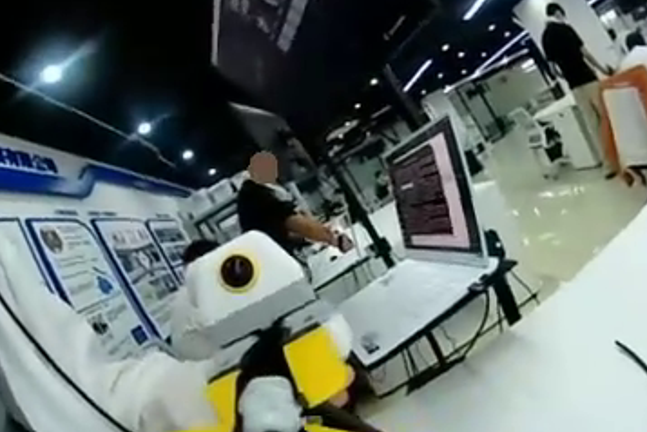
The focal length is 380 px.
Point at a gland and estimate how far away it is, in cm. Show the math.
Location: (270, 411)
Edges: (242, 419), (302, 411)
Apparent span = sqrt((302 - 242)^2 + (419 - 411)^2) = 61 px
True span: about 1.9 cm
Depth = focal length * true span / apparent span = 380 * 1.9 / 61 = 11.8 cm
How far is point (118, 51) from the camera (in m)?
2.603
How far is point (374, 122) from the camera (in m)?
4.213
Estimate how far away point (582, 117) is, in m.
2.535
